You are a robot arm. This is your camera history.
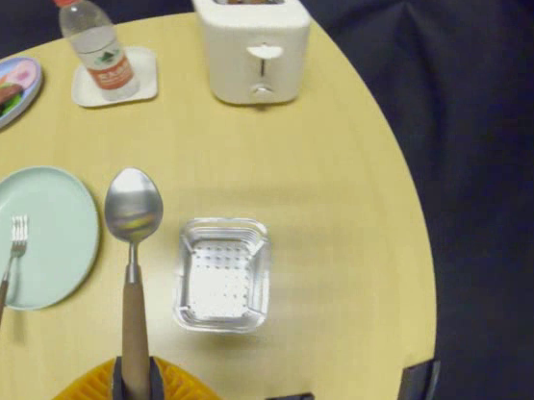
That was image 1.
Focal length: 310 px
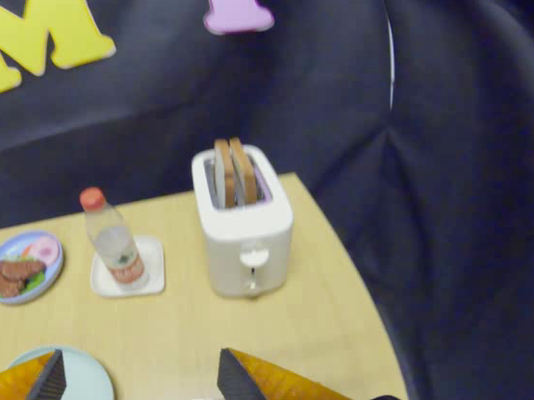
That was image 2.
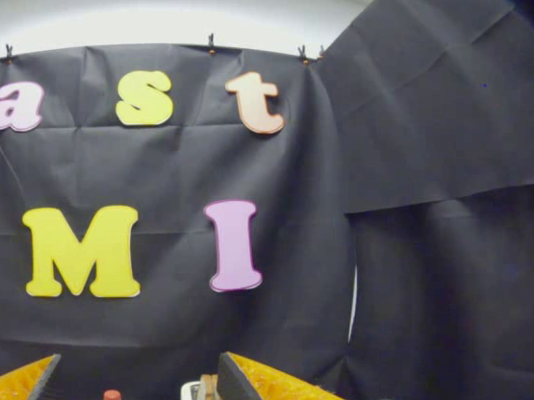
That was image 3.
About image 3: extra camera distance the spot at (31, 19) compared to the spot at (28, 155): 13.9 cm
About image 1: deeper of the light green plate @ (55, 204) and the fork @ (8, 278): the light green plate
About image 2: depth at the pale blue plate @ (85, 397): 28.5 cm
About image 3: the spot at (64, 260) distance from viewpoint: 71.0 cm
